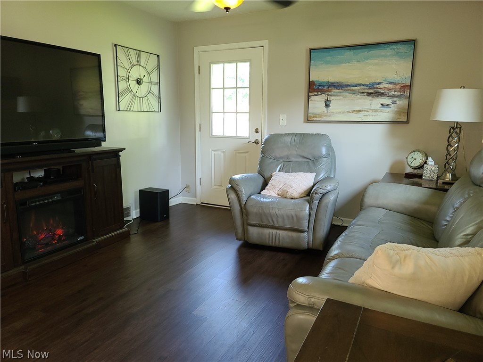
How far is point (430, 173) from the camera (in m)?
3.18
